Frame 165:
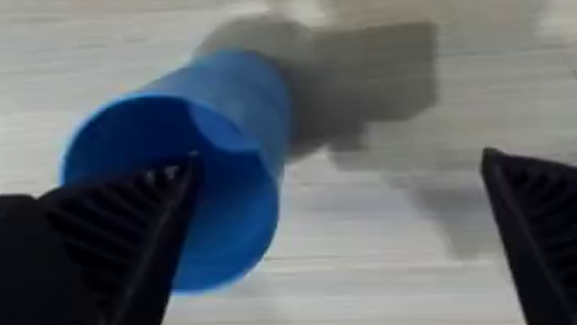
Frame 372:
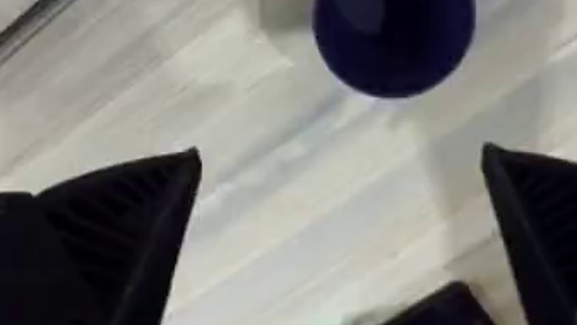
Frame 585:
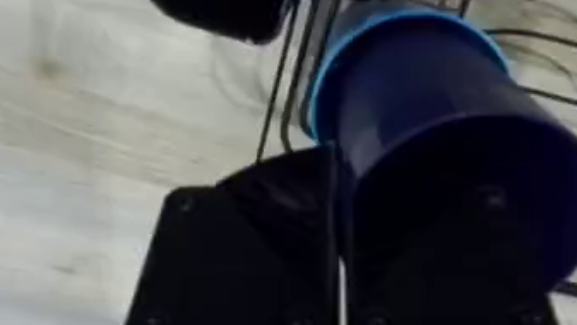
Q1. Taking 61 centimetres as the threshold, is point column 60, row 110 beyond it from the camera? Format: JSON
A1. {"result": false}

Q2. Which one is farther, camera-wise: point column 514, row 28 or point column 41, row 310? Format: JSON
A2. {"result": "point column 41, row 310"}

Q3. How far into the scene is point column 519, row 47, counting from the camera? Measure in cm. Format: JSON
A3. {"result_cm": 33.8}

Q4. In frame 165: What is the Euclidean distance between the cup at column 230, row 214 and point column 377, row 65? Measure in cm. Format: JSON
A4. {"result_cm": 9.8}

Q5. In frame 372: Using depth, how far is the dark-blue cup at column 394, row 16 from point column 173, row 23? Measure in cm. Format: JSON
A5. {"result_cm": 13.8}

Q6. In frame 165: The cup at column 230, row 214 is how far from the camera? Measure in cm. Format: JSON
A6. {"result_cm": 27.1}

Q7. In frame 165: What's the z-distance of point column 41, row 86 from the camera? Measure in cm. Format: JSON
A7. {"result_cm": 32.6}

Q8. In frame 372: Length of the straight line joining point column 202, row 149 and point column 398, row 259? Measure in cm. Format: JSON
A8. {"result_cm": 15.7}

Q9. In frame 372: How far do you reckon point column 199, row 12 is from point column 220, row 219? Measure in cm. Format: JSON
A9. {"result_cm": 14.3}

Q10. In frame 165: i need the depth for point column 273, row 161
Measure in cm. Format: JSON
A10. {"result_cm": 22.4}

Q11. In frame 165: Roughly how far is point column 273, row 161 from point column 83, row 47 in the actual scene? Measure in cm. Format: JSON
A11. {"result_cm": 14.4}

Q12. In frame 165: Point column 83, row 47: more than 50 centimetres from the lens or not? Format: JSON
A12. {"result": false}

